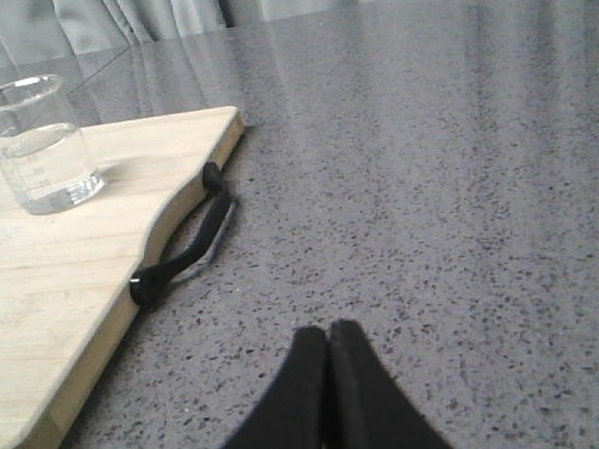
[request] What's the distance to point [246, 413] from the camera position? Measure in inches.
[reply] 7.7
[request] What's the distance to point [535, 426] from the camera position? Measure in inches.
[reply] 6.5
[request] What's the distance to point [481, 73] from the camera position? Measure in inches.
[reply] 16.1
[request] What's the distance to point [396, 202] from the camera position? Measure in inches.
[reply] 11.3
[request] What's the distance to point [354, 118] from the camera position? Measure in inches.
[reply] 15.3
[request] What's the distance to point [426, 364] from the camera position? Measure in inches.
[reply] 7.7
